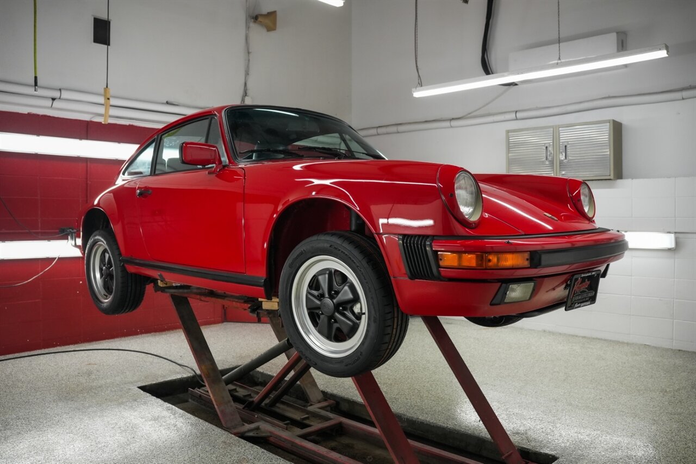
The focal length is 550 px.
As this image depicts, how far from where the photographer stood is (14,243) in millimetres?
4898

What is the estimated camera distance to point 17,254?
193 inches

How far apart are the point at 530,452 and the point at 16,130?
4.89 metres

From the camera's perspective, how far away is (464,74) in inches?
277

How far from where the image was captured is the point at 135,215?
293 centimetres

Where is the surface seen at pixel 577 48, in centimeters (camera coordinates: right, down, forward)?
(248, -198, 591)

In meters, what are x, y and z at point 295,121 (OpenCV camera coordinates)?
(-0.25, -0.52, 2.58)

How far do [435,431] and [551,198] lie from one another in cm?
177

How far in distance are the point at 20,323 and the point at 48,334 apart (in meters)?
0.26

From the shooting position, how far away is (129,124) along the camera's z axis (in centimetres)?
568

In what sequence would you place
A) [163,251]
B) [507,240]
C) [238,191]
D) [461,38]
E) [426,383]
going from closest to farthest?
1. [507,240]
2. [238,191]
3. [163,251]
4. [426,383]
5. [461,38]

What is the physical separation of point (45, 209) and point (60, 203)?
5.6 inches

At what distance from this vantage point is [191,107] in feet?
20.4

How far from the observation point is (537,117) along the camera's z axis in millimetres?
6395

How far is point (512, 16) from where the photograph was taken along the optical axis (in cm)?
658

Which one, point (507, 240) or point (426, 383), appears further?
point (426, 383)

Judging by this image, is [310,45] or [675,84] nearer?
[675,84]

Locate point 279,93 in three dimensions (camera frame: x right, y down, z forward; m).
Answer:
(-0.90, -1.81, 7.15)

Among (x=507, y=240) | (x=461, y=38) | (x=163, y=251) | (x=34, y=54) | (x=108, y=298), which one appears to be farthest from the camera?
(x=461, y=38)

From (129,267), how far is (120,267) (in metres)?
0.13

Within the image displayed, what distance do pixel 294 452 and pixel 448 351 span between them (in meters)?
1.25

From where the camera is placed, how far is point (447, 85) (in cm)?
570

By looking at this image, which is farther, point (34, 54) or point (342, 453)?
point (34, 54)
